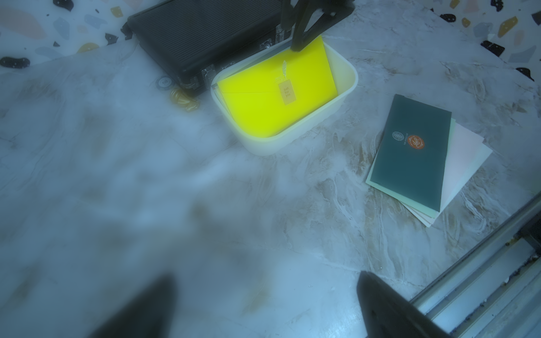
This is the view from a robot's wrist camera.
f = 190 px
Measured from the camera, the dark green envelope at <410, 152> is 34.2 centimetres away.
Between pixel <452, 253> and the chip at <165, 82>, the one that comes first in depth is pixel <452, 253>.
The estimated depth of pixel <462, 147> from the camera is 35.7 centimetres.
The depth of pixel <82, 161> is 32.1 centimetres.
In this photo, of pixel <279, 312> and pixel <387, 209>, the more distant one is pixel <387, 209>.
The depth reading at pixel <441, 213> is 30.7 centimetres.
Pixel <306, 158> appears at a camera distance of 33.8 centimetres.
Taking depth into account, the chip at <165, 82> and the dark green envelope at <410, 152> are 49.4 centimetres apart.
